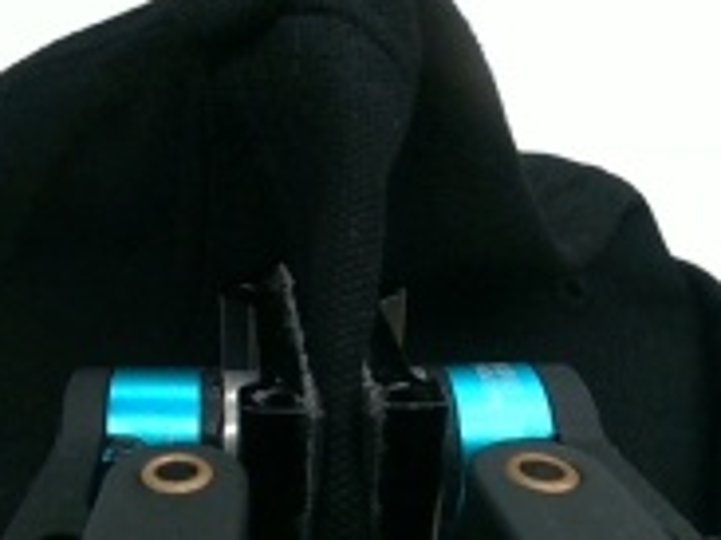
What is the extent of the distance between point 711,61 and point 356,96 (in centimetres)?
25.3

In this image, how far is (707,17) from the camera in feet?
1.120

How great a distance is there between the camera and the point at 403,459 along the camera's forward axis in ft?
0.280

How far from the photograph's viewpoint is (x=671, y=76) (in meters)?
0.306

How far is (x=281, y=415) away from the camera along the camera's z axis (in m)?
0.082

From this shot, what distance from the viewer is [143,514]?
0.064 metres

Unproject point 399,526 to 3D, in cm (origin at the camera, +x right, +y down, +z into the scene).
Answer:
(0.4, 2.6, 8.7)

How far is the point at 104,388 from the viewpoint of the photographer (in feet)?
0.279

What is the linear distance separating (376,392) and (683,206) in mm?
183

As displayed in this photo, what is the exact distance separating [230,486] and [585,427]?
3.7 cm

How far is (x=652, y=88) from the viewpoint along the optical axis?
29.9 centimetres

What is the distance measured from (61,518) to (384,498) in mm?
32

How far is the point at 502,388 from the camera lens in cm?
8.9

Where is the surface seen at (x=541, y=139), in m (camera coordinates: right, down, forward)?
(0.053, -0.039, 0.274)

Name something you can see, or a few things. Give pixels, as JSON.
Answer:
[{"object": "black cloth bag", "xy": [210, 226]}]
